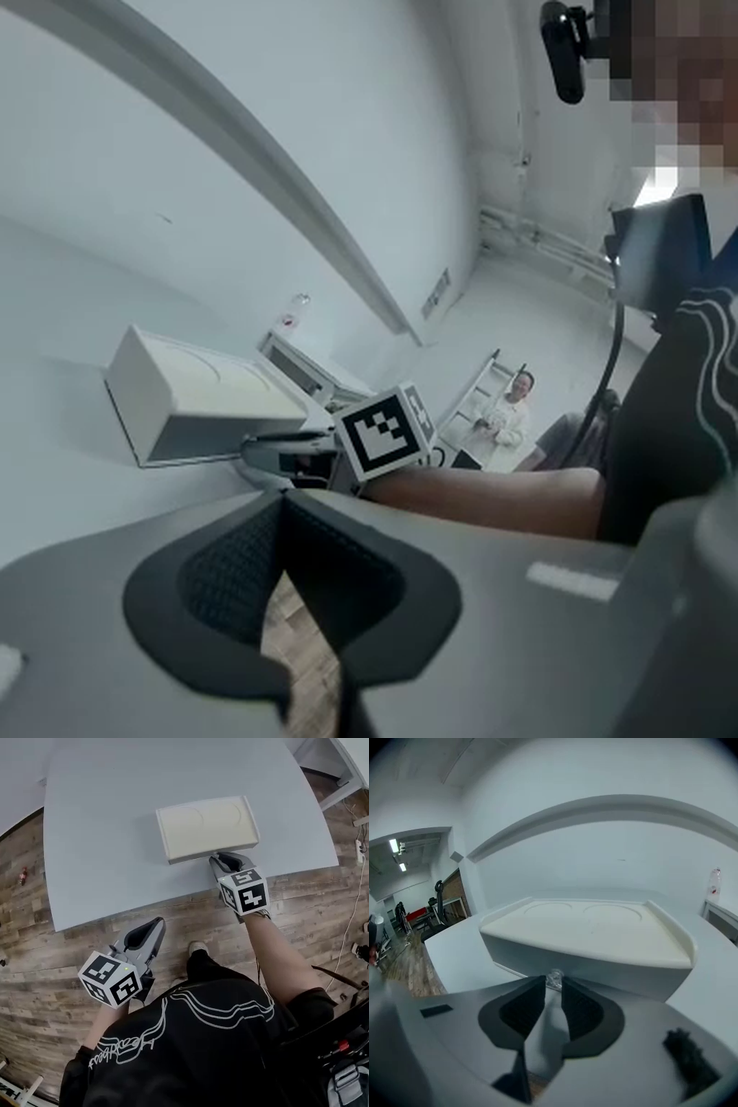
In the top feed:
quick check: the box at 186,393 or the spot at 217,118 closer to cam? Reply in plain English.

The box at 186,393 is the nearer one.

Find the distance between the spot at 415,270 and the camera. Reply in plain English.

Depth: 8.1 ft.

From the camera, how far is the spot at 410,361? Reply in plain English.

It's about 13.0 ft away.

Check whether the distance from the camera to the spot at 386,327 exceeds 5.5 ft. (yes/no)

yes

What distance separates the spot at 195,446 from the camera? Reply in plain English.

Close to 0.8 ft.

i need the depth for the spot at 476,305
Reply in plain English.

Close to 12.6 ft.

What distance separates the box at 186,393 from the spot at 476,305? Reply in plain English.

They're about 13.4 ft apart.

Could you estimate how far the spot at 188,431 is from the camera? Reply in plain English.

0.7 ft, roughly.

